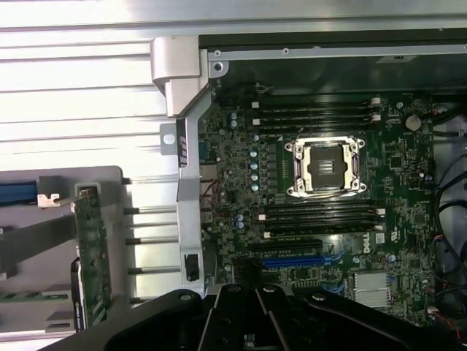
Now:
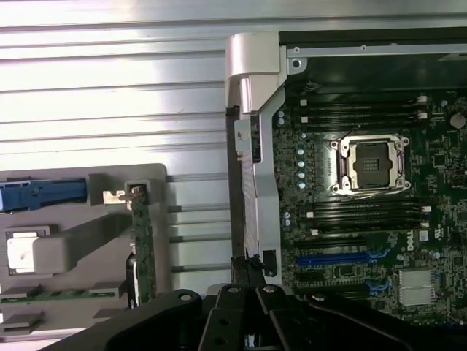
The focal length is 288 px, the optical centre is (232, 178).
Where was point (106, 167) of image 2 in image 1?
[61, 170]
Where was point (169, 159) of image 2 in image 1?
[127, 161]
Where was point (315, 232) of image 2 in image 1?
[267, 234]
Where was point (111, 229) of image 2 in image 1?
[64, 231]
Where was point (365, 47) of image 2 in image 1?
[287, 51]
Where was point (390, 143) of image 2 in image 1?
[344, 145]
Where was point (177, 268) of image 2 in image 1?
[134, 270]
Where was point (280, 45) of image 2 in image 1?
[200, 49]
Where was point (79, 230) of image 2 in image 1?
[17, 233]
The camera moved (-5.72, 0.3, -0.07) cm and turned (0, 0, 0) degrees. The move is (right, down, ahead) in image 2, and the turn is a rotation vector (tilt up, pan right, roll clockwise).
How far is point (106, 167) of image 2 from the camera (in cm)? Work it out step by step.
Same point in image 1: (61, 170)
Lens distortion: small
With the camera's turn undone = (61, 170) rotated by (0, 0, 0) degrees = (61, 170)
Shift in x = 61 - 106 = -45 px
Pixels from centre = 61 - 232 = -171 px
Depth = (focal length × move right - pixels from centre × move ahead) / shift = (288 × (-5.72) - (-171) × (-0.07)) / (-45) = (-1647.36 - 11.97) / (-45) = -1659.33 / (-45) = 36.9 cm
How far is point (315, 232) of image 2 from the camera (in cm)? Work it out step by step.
Same point in image 1: (267, 234)
Lens distortion: small
With the camera's turn undone = (267, 234) rotated by (0, 0, 0) degrees = (267, 234)
Shift in x = 267 - 315 = -48 px
Pixels from centre = 267 - 232 = 35 px
Depth = (focal length × move right - pixels from centre × move ahead) / shift = (288 × (-5.72) - 35 × (-0.07)) / (-48) = (-1647.36 - (-2.45)) / (-48) = -1644.91 / (-48) = 34.3 cm
